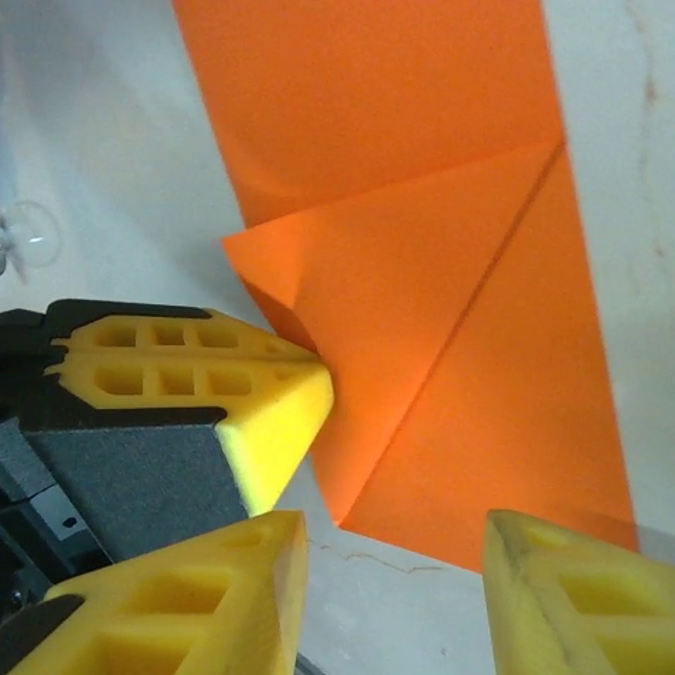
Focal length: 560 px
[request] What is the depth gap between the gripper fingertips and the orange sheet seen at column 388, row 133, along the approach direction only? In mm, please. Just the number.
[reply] 54
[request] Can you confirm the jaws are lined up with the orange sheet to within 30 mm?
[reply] no
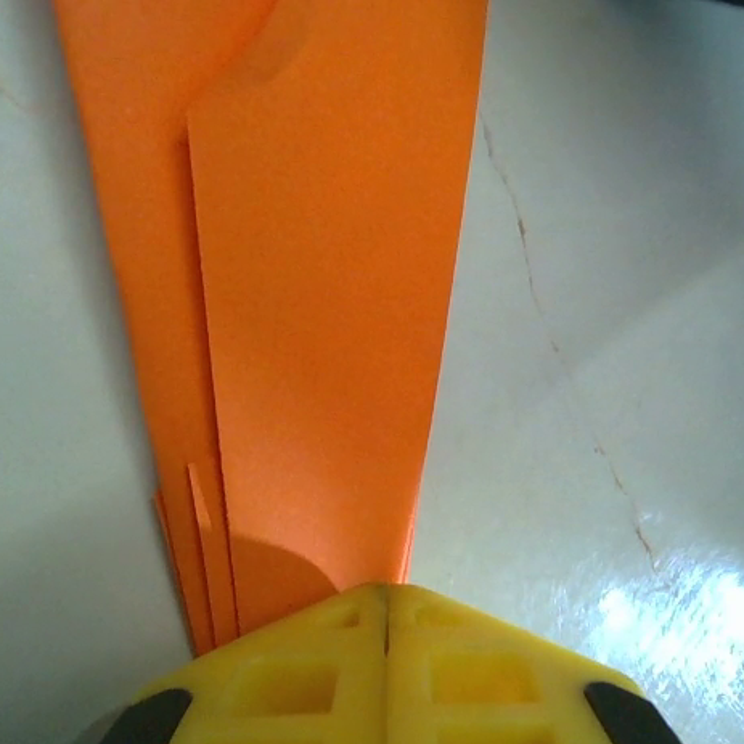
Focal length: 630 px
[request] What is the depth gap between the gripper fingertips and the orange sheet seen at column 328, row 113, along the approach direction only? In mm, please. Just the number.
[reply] 20
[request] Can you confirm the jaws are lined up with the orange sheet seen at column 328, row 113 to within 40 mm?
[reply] no
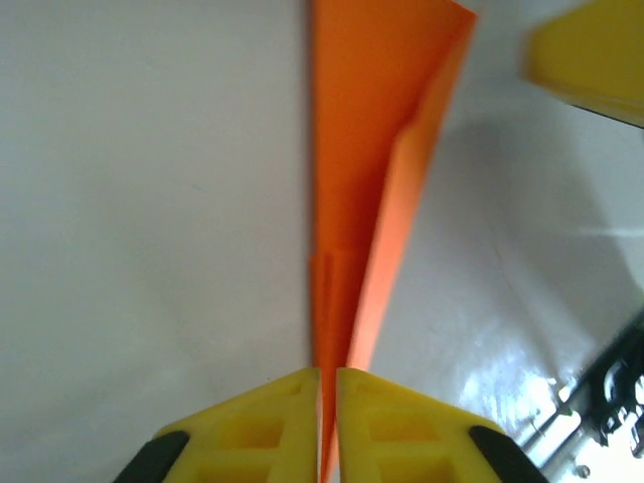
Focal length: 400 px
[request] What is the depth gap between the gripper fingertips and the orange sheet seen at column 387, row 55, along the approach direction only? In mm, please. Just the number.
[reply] 103
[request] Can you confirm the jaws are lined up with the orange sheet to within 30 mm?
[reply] no
